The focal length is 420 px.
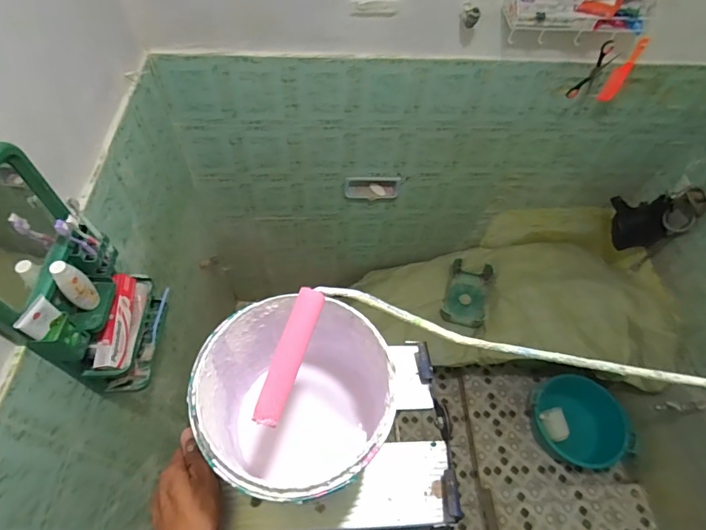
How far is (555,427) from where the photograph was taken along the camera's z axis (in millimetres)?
2089

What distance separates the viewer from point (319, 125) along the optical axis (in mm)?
1538

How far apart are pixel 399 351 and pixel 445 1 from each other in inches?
43.63

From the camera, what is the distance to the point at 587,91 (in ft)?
4.97

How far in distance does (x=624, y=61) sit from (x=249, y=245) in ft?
5.36

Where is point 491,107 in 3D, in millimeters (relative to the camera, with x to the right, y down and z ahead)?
(509, -577, 1557)

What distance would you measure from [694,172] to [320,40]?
1.63 m

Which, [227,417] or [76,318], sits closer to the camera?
[227,417]

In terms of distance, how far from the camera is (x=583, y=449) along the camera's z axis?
2083 mm

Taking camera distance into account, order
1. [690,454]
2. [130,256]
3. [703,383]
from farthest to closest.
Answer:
[690,454] → [130,256] → [703,383]

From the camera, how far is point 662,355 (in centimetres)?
183.9

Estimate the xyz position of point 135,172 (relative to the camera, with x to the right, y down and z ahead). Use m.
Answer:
(-0.602, -0.256, 1.172)

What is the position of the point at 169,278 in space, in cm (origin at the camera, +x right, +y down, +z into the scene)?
(-64.3, 4.8, 148.3)

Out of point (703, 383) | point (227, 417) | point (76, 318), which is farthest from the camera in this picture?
point (76, 318)

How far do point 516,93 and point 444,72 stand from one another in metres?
0.30

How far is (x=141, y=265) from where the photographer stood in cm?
124.6

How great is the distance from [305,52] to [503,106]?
0.75 meters

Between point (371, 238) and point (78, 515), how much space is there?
1617mm

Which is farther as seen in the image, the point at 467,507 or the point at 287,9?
the point at 467,507

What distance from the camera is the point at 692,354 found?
1747mm

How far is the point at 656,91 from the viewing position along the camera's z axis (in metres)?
1.60

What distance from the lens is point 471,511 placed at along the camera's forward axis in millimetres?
2098

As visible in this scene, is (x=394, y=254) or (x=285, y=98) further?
(x=394, y=254)
